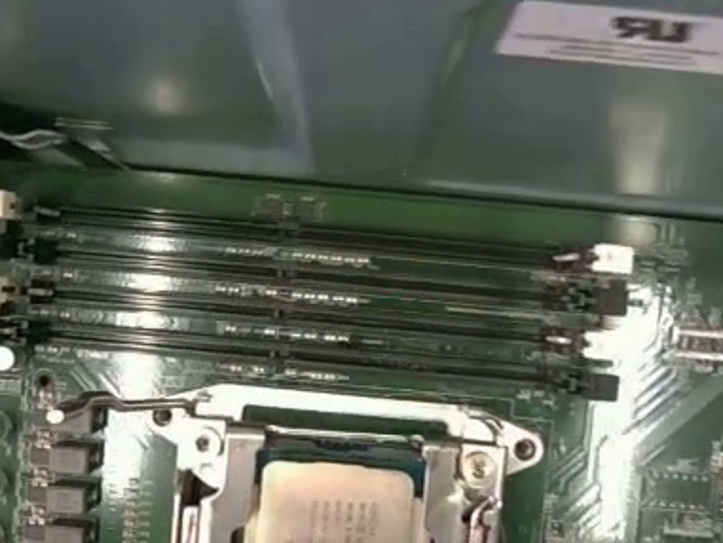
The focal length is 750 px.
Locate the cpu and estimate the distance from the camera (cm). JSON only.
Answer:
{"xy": [323, 530], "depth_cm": 18.6}

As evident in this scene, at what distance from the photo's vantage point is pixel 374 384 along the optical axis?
195 millimetres

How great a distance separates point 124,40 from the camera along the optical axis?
0.371ft

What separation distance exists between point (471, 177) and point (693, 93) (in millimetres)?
78

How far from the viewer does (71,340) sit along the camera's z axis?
0.637 feet

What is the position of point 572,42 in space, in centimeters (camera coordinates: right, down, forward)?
(2.5, -2.7, 9.0)

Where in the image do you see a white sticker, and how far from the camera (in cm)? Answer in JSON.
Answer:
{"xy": [655, 38], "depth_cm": 8.7}

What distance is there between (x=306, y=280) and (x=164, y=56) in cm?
8.7

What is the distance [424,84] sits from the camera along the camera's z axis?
11.3cm

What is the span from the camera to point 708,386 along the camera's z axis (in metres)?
0.198

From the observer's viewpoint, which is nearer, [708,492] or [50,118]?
[50,118]

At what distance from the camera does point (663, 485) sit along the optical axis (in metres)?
0.197

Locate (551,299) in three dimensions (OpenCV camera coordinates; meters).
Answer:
(0.049, 0.007, 0.194)

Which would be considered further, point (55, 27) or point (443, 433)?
point (443, 433)

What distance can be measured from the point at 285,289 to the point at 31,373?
71 millimetres

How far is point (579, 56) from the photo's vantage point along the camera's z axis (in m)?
0.094

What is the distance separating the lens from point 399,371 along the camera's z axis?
195mm

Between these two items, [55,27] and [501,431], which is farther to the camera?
[501,431]
